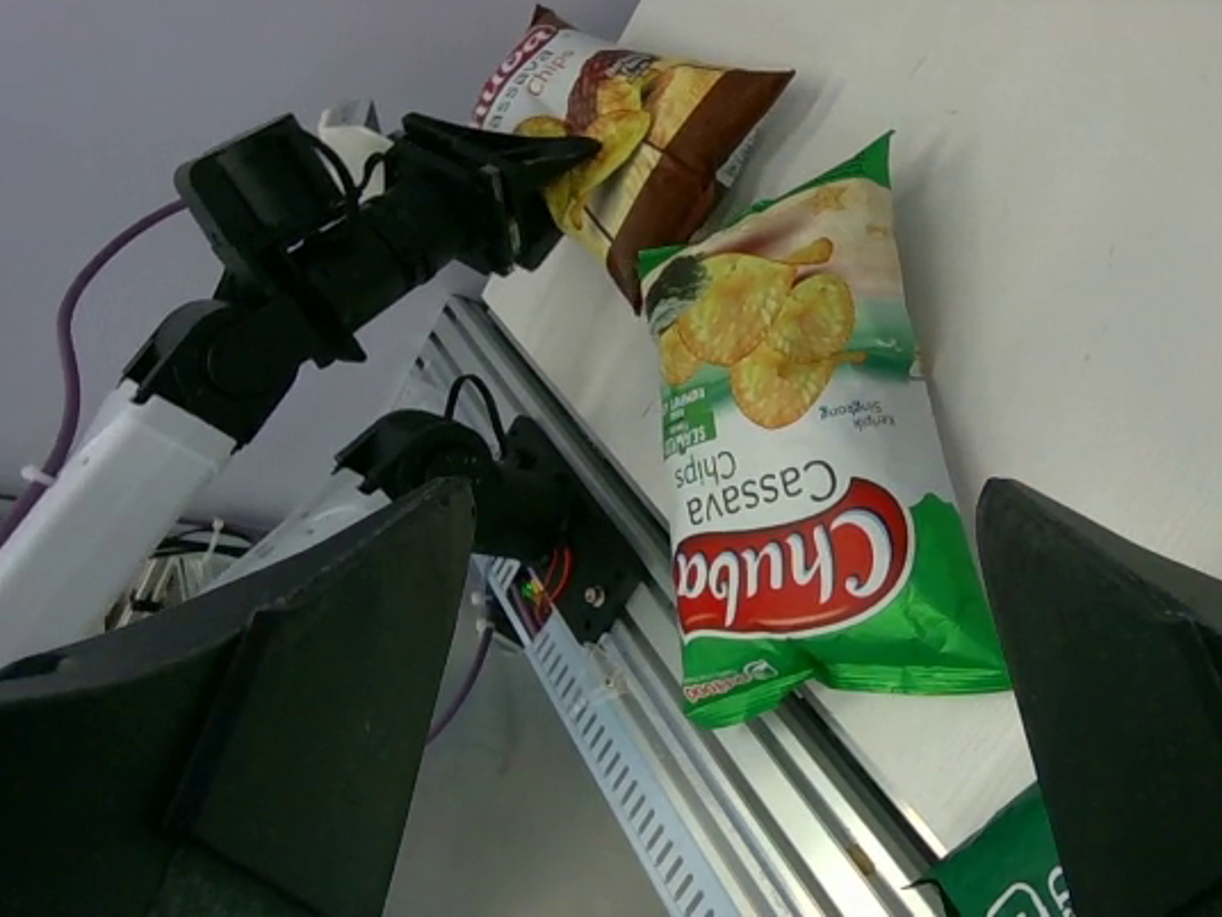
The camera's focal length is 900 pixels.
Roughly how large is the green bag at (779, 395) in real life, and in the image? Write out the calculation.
Real span ≈ 24.0 cm
Edge pixels: (740, 218), (845, 688)
Span in the image = √((845 − 740)² + (688 − 218)²) = 482 px
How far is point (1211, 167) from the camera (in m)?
0.393
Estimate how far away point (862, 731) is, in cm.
43.4
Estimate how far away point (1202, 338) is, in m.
0.376
